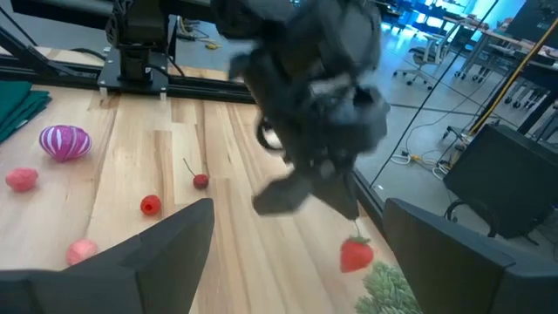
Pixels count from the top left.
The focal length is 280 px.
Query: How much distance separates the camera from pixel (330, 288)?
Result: 33.4cm
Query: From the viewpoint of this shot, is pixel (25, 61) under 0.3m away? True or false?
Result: False
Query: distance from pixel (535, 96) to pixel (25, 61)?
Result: 491.6cm
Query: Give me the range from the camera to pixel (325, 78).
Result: 23.7cm
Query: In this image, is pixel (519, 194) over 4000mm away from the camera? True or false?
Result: False
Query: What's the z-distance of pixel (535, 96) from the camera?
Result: 359.3cm
